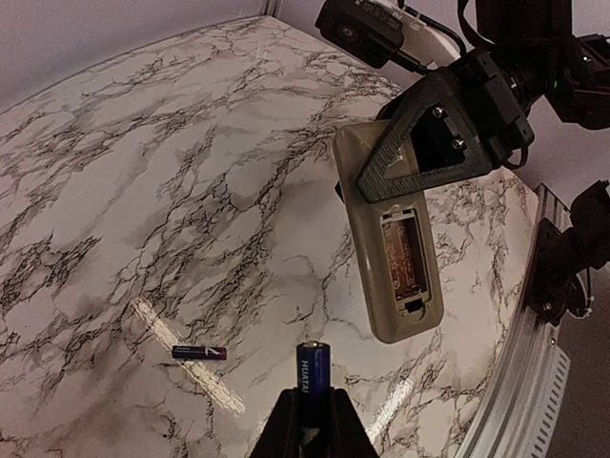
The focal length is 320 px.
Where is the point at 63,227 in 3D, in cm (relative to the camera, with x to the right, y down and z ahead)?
(-24.6, -0.8, 25.5)

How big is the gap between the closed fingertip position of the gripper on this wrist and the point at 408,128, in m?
0.140

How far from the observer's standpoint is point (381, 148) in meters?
0.163

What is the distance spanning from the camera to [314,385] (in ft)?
0.293

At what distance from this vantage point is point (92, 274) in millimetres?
242

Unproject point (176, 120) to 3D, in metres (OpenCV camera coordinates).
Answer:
(-0.170, -0.146, 0.367)

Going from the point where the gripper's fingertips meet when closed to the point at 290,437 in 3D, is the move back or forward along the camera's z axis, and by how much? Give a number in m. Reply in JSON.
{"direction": "back", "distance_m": 0.027}

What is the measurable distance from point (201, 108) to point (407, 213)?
0.331m

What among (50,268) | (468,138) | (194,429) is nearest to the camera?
(468,138)

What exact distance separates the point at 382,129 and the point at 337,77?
0.401 m

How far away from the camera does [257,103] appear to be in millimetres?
420

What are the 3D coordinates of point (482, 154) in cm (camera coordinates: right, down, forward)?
(9.7, -4.6, 16.1)

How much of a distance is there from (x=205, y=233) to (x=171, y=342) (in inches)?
4.23

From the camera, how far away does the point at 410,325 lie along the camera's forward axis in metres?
0.179

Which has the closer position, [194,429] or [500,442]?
[194,429]

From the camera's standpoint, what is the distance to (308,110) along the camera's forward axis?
1.436ft

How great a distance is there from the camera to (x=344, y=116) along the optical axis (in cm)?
45.0

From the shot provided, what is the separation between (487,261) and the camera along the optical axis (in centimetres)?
36.5

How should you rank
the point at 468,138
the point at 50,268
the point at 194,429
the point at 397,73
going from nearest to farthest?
the point at 468,138 → the point at 194,429 → the point at 50,268 → the point at 397,73

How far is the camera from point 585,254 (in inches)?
11.90

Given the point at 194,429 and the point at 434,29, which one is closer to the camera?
the point at 434,29

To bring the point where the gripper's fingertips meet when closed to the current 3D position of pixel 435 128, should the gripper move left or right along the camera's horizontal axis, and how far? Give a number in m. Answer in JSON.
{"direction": "right", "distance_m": 0.071}

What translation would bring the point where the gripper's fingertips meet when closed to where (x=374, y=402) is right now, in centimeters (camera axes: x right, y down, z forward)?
(5.3, 8.8, 15.2)

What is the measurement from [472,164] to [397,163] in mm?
43

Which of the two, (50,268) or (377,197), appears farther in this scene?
(50,268)

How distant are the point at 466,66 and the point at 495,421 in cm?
31.8

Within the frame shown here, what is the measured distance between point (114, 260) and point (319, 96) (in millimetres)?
368
